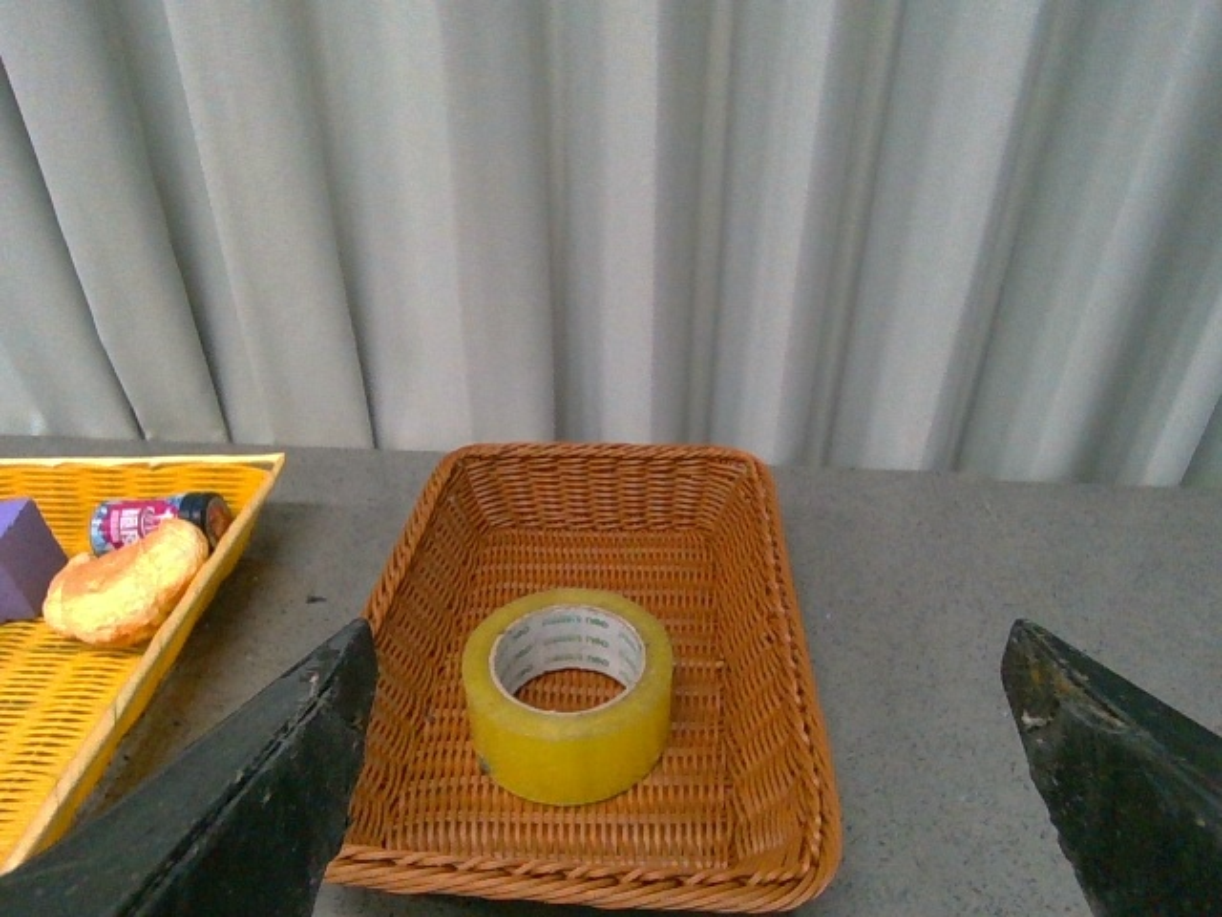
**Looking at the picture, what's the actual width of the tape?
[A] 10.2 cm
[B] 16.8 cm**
A

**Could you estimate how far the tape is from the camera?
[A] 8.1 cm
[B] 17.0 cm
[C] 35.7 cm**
C

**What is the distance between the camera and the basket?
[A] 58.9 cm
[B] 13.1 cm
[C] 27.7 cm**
A

